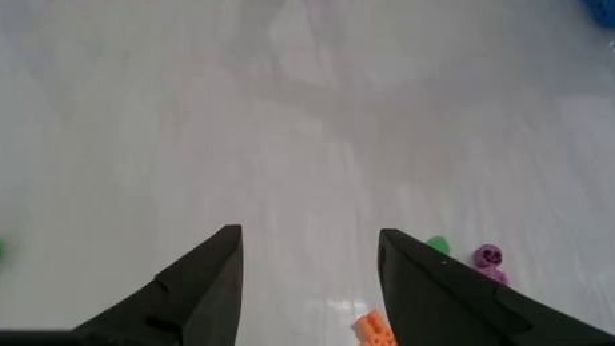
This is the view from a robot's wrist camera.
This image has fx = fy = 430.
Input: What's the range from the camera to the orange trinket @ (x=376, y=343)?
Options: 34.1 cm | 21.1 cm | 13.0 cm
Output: 21.1 cm
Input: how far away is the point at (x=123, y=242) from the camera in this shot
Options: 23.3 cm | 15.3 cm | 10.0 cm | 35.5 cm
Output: 23.3 cm
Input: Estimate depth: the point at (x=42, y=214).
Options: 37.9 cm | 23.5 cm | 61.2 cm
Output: 23.5 cm
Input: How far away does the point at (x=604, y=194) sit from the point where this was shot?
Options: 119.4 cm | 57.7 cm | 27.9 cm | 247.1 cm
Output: 27.9 cm
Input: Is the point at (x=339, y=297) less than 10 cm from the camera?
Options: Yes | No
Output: No
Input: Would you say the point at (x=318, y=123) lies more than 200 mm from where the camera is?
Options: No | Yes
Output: Yes
